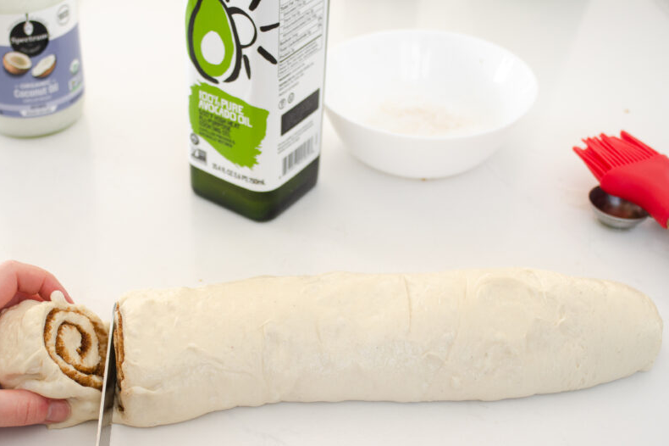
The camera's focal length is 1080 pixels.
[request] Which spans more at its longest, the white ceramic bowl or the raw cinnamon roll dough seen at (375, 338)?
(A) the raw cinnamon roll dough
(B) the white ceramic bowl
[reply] A
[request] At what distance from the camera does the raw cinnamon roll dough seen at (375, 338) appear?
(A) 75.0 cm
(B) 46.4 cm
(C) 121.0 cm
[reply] A
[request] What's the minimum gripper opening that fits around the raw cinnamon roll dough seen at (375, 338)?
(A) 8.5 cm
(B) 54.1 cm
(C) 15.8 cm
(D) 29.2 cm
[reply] A
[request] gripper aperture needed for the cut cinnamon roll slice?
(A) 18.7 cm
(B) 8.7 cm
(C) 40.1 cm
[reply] B
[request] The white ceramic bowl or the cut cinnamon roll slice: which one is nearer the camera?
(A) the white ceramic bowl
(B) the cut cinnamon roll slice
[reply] B
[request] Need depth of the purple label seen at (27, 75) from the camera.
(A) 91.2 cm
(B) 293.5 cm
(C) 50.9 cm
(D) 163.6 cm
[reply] A
